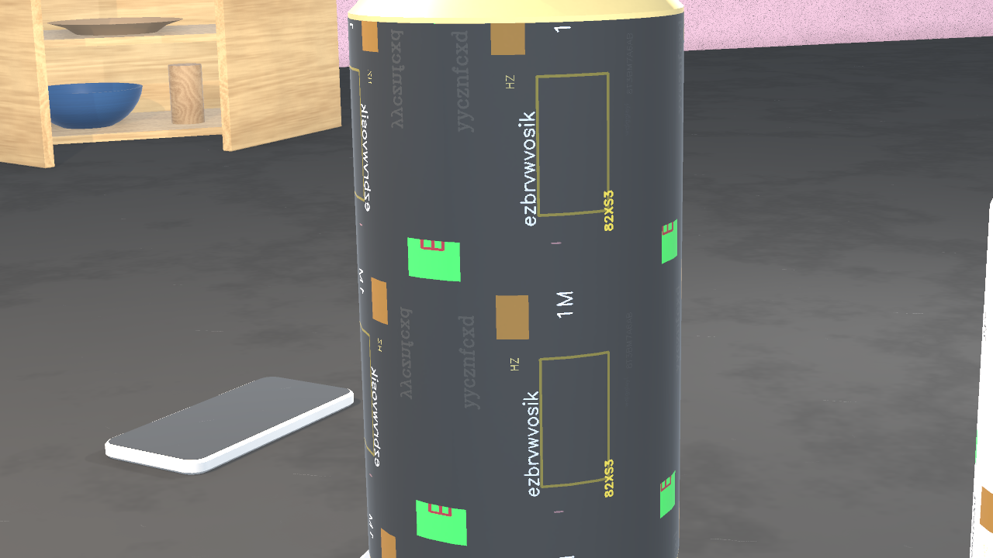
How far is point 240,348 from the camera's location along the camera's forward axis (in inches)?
41.06

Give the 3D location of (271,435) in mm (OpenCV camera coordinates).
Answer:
(-127, 89, 843)

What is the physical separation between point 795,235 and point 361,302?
114.0cm

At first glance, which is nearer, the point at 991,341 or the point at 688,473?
the point at 991,341

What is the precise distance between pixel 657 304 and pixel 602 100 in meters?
0.043

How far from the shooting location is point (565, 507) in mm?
284

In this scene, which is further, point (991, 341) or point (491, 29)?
point (991, 341)

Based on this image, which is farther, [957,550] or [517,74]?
[957,550]

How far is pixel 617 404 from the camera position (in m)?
0.284

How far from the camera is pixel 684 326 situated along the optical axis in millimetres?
1079

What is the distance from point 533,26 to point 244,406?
2.140ft

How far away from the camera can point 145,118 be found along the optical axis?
2323 mm

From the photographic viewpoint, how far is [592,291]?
277 mm

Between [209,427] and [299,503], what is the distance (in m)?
0.118

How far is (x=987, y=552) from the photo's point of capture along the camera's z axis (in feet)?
1.672

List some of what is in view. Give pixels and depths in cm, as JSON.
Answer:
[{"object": "phone", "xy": [228, 425], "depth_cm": 85.2}]

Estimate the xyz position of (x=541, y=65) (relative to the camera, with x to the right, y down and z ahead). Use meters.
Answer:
(0.008, -0.038, 0.265)

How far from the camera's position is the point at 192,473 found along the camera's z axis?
0.795m
